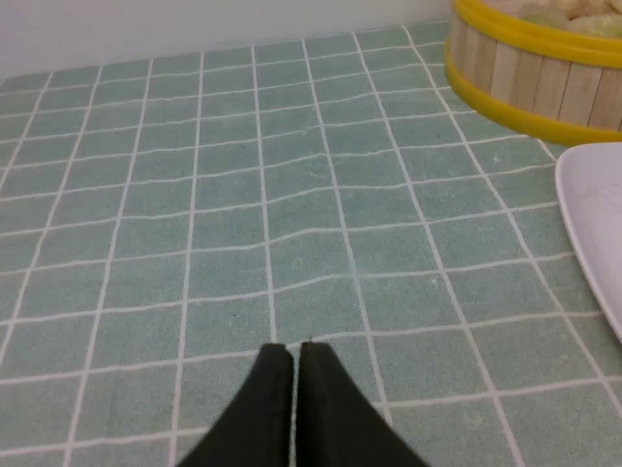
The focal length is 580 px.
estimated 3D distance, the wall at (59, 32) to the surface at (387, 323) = 420 millimetres
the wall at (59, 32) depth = 527 millimetres
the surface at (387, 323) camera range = 295 millimetres
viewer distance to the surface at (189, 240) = 353 millimetres
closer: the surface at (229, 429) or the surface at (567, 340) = the surface at (229, 429)
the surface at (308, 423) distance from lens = 94 millimetres
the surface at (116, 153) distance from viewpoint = 432 millimetres
